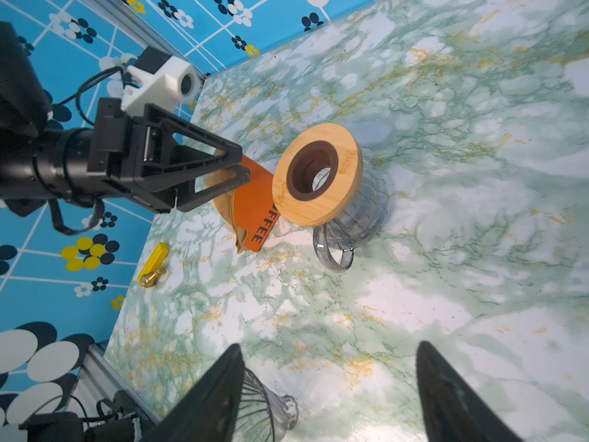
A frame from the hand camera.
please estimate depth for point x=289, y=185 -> 251 millimeters.
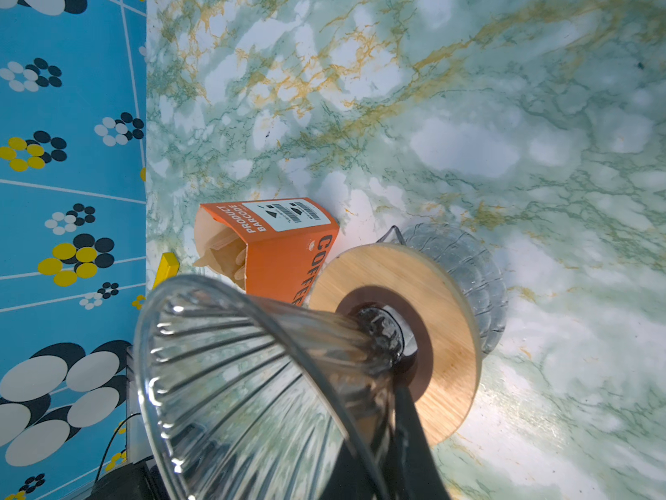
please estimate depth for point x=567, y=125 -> 158 millimeters.
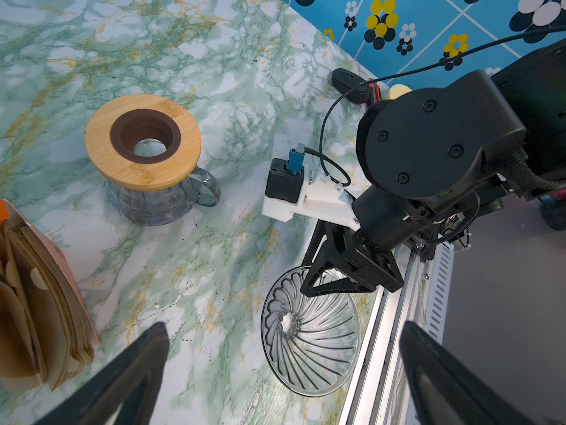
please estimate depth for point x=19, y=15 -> 332 millimeters.
